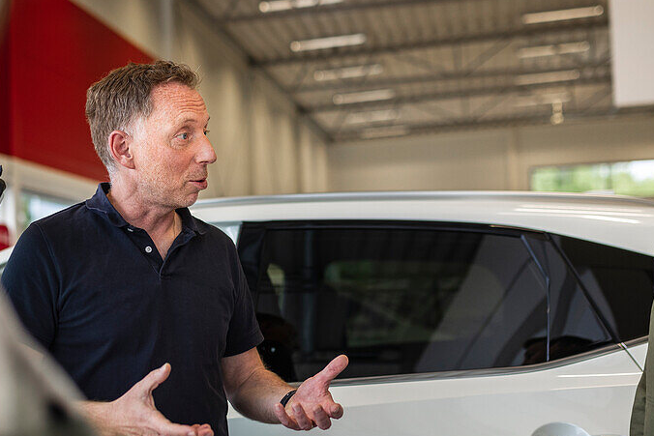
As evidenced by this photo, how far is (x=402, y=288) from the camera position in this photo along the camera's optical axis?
2277 mm

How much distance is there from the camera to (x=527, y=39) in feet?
51.6

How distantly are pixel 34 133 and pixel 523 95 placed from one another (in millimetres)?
14015

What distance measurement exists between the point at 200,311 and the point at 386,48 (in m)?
13.9

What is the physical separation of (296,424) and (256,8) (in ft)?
40.1

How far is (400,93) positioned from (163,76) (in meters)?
17.2

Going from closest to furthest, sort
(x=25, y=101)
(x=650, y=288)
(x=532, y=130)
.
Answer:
(x=650, y=288) < (x=25, y=101) < (x=532, y=130)

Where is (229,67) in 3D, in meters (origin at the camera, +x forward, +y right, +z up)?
(14.60, -1.70, 2.64)

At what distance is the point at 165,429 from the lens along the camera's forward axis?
128 centimetres

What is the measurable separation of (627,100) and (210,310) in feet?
22.3

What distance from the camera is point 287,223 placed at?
91.3 inches

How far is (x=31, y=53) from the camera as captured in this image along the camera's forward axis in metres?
8.13

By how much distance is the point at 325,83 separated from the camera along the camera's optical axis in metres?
17.7

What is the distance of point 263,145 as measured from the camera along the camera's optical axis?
16.7 m

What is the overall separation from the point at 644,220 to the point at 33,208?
23.6ft

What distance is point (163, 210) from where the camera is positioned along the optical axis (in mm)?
1889

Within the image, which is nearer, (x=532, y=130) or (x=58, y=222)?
(x=58, y=222)

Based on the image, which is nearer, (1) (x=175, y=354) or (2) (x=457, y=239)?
(1) (x=175, y=354)

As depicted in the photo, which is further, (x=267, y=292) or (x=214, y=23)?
(x=214, y=23)

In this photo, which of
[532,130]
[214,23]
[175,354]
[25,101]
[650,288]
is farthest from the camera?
[532,130]

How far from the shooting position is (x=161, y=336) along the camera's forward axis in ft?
5.69

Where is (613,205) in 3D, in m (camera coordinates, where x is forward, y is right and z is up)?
(2.22, 0.73, 0.03)

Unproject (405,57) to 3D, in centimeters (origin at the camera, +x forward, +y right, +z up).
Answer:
(1639, 150, 309)
